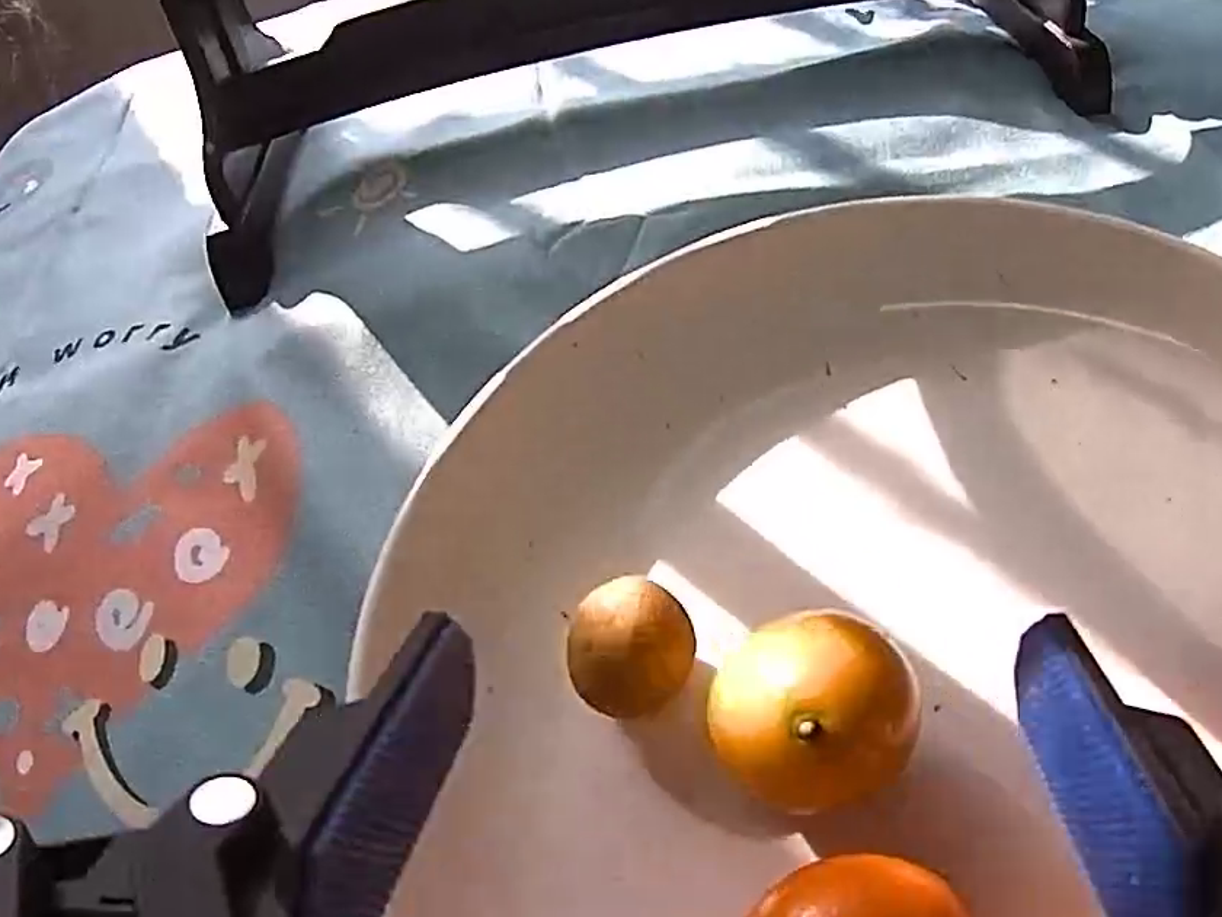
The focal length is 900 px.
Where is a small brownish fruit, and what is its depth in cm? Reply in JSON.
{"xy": [629, 645], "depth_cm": 16.7}
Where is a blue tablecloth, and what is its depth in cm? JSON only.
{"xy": [58, 281], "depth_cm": 31.0}
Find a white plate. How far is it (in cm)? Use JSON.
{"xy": [597, 398], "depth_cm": 22.1}
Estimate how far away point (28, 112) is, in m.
0.69
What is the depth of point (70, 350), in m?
0.28
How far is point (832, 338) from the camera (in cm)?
24.1
